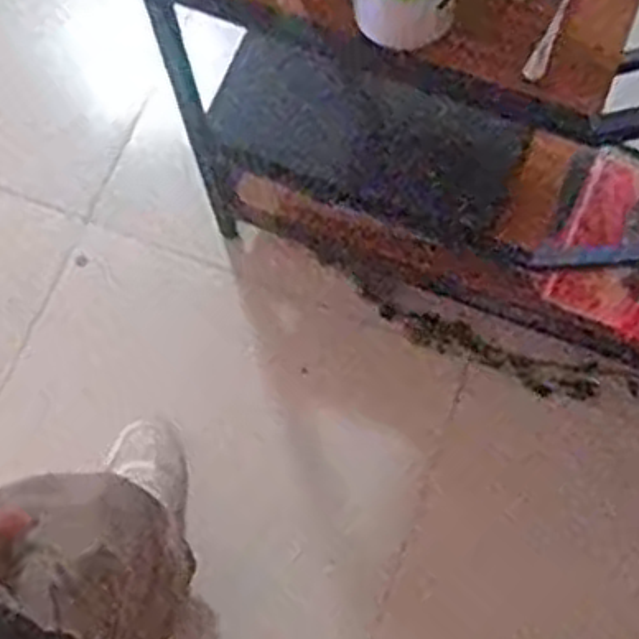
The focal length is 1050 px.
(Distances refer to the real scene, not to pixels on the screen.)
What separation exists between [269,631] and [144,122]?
80.2 centimetres

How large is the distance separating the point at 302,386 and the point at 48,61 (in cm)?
64.6

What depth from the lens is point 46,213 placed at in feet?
5.117

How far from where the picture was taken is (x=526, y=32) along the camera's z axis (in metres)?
0.928

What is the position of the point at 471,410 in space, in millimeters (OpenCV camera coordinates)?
(209, 125, 1438)

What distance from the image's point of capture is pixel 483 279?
1.376 meters

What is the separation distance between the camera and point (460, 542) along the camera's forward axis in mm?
1422

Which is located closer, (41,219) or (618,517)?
(618,517)

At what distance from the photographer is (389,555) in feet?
4.707

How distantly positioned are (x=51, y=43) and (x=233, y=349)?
0.571 m

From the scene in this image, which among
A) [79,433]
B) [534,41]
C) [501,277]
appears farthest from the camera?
[79,433]

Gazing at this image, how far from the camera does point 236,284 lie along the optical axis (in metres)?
1.536

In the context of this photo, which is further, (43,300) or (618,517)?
(43,300)

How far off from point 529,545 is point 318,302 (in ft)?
1.452

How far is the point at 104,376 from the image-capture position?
154.6 centimetres

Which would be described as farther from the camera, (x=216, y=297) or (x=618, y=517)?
(x=216, y=297)

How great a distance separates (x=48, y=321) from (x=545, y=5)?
2.931ft

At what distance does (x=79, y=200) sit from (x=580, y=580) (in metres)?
0.898

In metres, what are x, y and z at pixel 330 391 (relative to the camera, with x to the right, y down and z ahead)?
(0.016, 0.103, 1.513)

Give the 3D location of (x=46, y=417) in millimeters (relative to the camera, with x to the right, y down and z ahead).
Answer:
(-384, 138, 1513)

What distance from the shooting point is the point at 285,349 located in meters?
1.527

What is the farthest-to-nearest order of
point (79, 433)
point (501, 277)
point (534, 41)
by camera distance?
point (79, 433)
point (501, 277)
point (534, 41)

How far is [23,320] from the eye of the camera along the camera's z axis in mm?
1522
